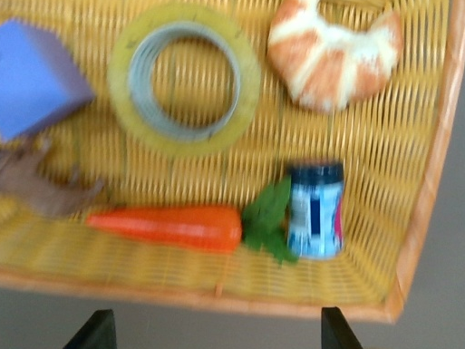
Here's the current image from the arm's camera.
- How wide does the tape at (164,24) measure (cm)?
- 11.2 cm
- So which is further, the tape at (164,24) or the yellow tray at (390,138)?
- The yellow tray
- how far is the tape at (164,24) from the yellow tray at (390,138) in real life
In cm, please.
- 19.7 cm
